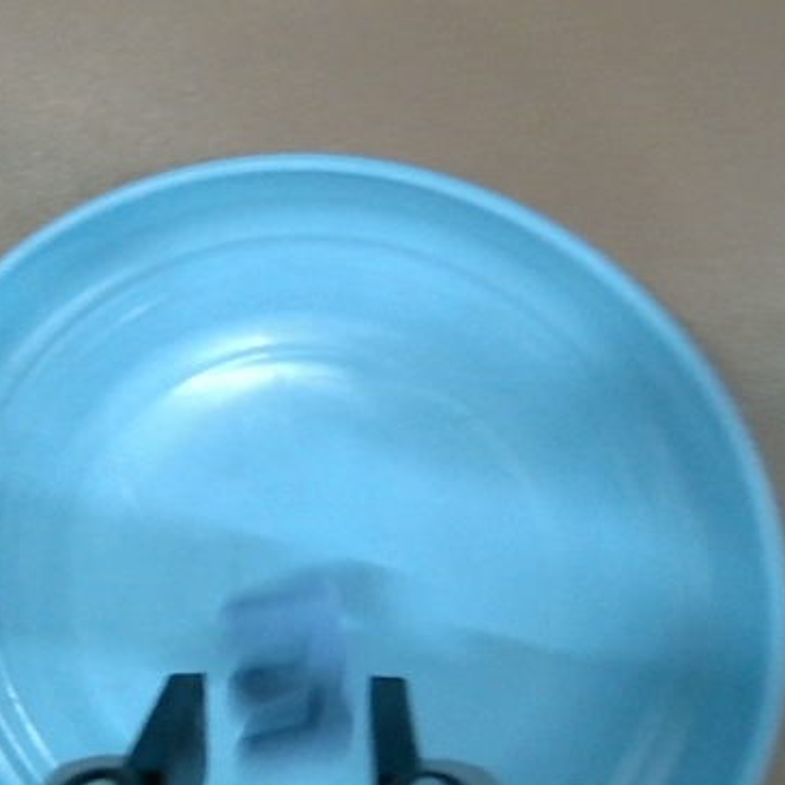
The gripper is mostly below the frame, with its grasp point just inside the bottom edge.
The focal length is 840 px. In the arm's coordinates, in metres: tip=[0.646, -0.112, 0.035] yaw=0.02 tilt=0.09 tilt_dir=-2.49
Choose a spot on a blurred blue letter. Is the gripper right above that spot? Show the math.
Blurred blue letter: at (289, 667)
Spot straight below the gripper: (302, 681)
Error right in the image ≈ -0.004 m
Error up in the image ≈ 0.002 m
Image right, in the arm's axes = (cos(yaw), sin(yaw)) = (cos(0.02), sin(0.02)) = (1.000, 0.020)
Image up, in the arm's axes = (-sin(yaw), cos(yaw)) = (-0.020, 1.000)
Move = error right * image right + error up * image up = -0.004 * (1.000, 0.020) + 0.002 * (-0.020, 1.000) = (-0.004, 0.002) m
Goal = tip + move = (0.646, -0.112) + (-0.004, 0.002) = (0.642, -0.110) m
Length of the move = sqrt((-0.004)^2 + 0.002^2) = 0.004 m
Lined up (within 0.02 m)? 0.004 < 0.02, so yes
